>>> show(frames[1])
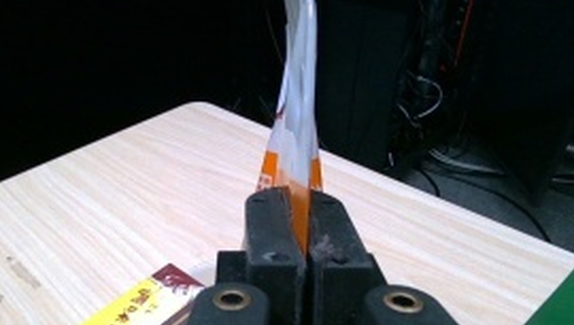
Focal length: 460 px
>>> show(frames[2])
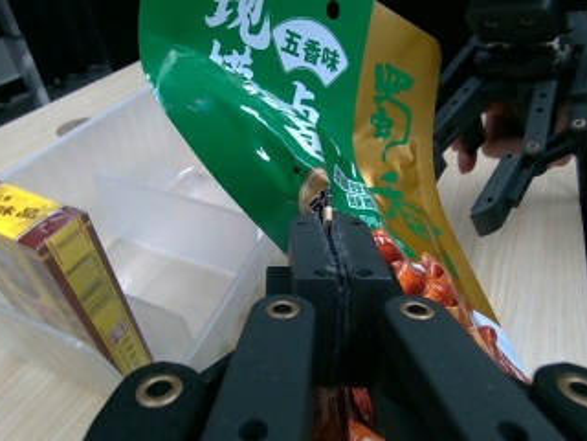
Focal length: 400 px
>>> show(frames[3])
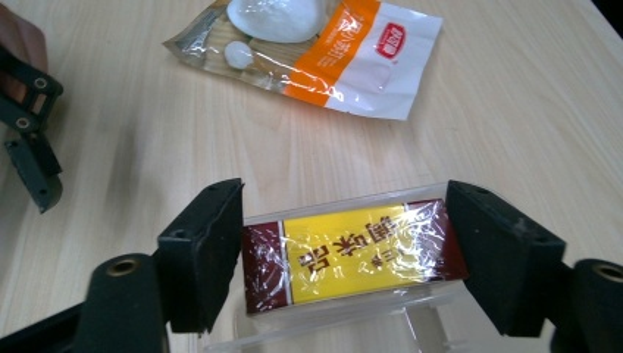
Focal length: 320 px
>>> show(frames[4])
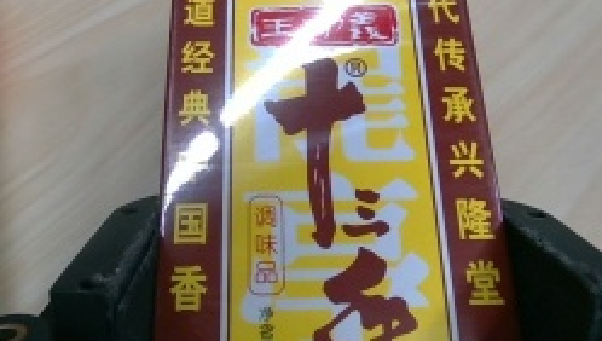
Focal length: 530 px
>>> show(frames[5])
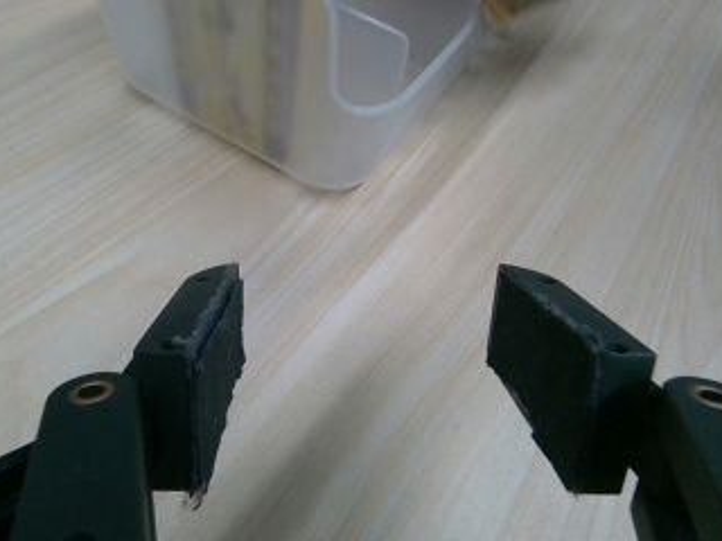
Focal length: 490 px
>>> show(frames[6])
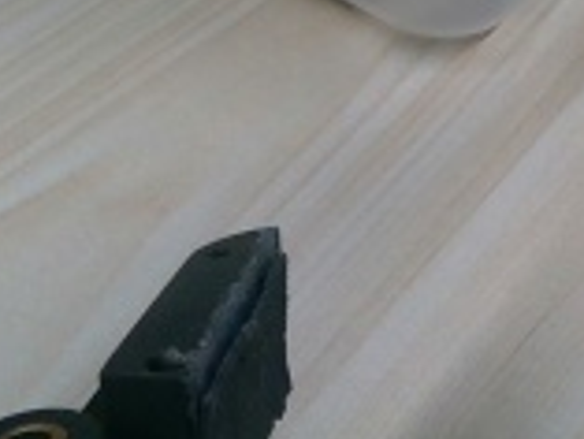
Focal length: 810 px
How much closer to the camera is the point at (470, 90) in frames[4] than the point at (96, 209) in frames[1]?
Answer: 32.3 cm.
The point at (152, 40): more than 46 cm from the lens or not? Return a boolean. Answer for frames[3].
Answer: False
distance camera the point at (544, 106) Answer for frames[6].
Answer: Approximately 18.5 cm.
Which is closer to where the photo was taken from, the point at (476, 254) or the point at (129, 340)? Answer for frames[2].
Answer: The point at (129, 340).
